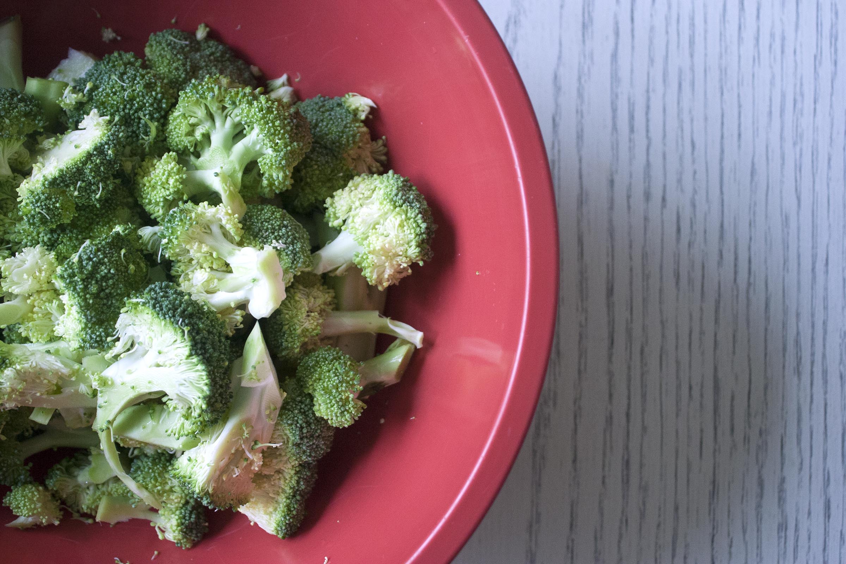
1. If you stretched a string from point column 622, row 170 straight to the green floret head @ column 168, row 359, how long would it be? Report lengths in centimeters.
20.7
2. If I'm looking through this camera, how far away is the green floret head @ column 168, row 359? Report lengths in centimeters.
27.0
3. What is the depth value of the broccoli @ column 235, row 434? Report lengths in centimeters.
28.2
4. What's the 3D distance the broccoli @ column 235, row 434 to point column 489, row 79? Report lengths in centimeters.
14.6
